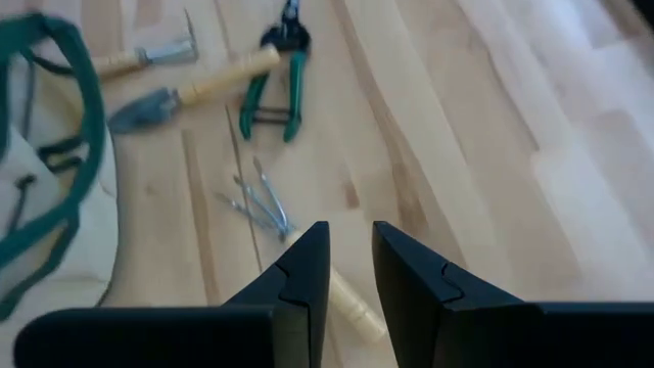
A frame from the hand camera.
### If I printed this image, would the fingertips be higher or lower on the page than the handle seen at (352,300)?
higher

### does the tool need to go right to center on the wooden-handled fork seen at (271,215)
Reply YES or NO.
NO

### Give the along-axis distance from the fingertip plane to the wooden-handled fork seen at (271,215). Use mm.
141

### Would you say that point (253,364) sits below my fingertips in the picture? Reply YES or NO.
YES

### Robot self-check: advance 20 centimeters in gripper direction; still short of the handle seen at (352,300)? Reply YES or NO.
NO

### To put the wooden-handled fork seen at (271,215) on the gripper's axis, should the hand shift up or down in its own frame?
down

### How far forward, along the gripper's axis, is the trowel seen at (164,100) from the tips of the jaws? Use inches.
8.0

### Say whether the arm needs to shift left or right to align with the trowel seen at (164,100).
left

